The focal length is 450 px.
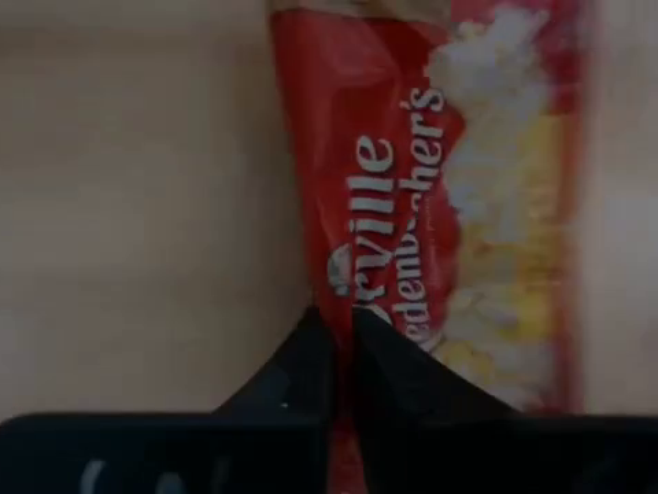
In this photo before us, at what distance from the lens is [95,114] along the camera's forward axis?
11.4 centimetres

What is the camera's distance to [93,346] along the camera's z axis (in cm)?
11.7

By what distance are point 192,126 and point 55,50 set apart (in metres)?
0.039

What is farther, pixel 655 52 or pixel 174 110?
pixel 655 52

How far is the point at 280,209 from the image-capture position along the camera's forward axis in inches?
5.16

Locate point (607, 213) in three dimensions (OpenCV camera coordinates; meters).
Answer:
(0.103, -0.012, 0.171)

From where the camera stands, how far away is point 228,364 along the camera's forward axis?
129 mm

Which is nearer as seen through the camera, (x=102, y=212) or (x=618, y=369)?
(x=102, y=212)

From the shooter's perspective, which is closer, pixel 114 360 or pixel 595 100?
pixel 114 360

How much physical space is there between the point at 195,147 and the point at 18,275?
58 millimetres

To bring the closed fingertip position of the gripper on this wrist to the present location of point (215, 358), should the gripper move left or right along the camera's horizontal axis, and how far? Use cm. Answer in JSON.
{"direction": "left", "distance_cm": 3.6}

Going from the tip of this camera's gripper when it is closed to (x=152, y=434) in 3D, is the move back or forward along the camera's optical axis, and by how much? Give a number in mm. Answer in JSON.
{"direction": "back", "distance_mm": 76}

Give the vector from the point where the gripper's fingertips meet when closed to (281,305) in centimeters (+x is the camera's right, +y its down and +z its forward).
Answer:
(-1.7, -0.3, 2.3)

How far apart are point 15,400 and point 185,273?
2.19 inches

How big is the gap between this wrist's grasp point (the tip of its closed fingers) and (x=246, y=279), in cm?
3.5

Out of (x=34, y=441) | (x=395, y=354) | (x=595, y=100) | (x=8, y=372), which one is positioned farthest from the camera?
(x=595, y=100)

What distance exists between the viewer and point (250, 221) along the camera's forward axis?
0.422ft

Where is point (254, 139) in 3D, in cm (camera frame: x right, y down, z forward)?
(-2.2, -3.1, 12.7)

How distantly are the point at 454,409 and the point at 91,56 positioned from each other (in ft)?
0.392

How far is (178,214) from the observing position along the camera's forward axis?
122 mm

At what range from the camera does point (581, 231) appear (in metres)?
0.167

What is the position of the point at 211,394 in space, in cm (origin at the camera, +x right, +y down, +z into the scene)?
(-3.5, 4.3, 12.8)

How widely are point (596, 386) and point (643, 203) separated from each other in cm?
7.2

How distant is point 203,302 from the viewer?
0.413ft

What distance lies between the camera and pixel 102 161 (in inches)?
4.54

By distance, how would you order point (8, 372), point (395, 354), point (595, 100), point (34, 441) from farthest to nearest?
1. point (595, 100)
2. point (8, 372)
3. point (395, 354)
4. point (34, 441)

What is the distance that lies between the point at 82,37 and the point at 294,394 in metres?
0.108
